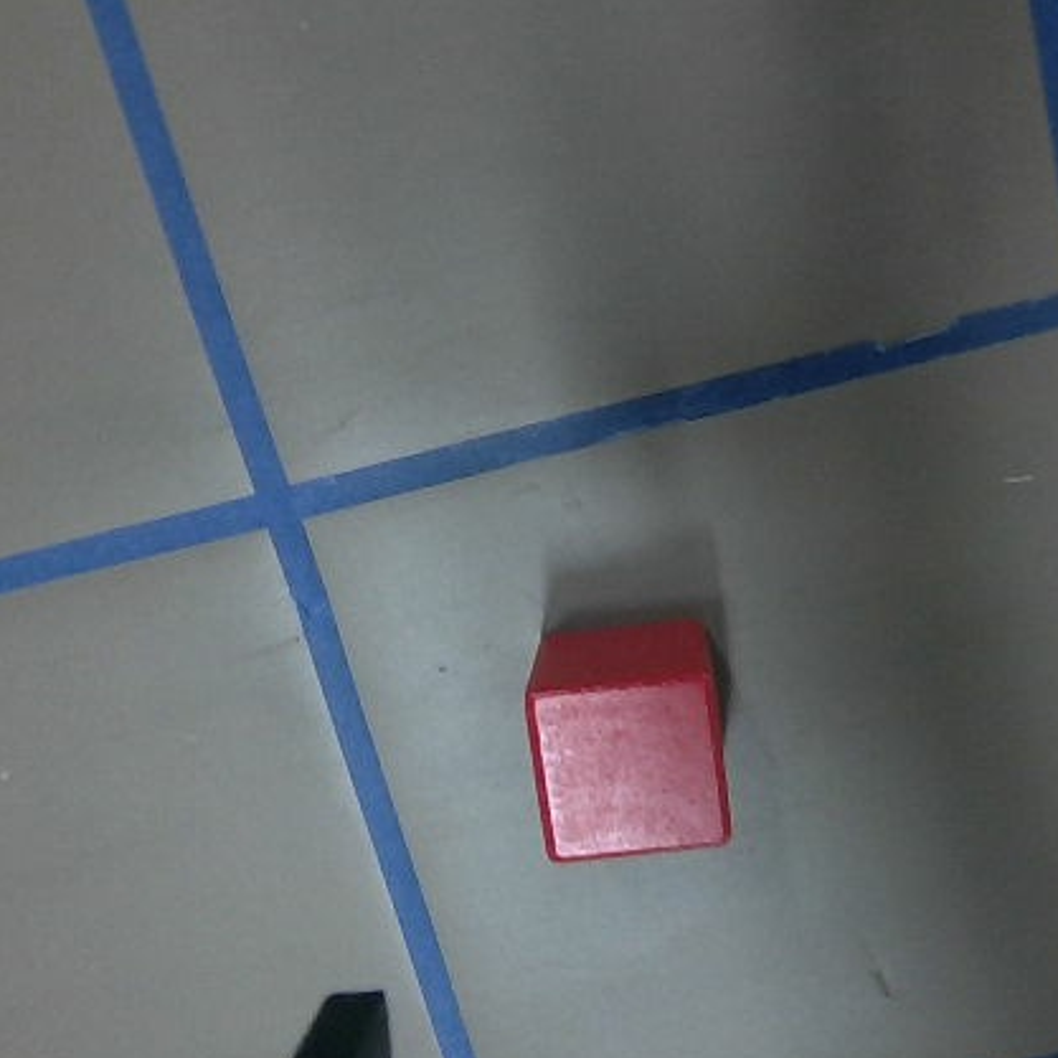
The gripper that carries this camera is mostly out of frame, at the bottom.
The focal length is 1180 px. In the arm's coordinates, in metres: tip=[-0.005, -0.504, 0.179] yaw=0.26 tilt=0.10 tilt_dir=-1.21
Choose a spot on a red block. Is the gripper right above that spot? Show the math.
Red block: pixel (622, 704)
Where the gripper would land: (695, 700)
Gap right in the picture ≈ -0.018 m
Gap up in the picture ≈ -0.001 m
Picture right, in the arm's axes = (cos(yaw), sin(yaw)) = (cos(0.26), sin(0.26)) = (0.966, 0.257)
Picture up, in the arm's axes = (-sin(yaw), cos(yaw)) = (-0.257, 0.966)
Move = gap right * picture right + gap up * picture up = -0.018 * (0.966, 0.257) + (-0.001) * (-0.257, 0.966) = (-0.017, -0.006) m
Goal = tip + move = (-0.005, -0.504) + (-0.017, -0.006) = (-0.022, -0.510) m
Distance to move = sqrt((-0.017)^2 + (-0.006)^2) = 0.018 m
Lined up (within 0.02 m)? 0.018 < 0.02, so yes
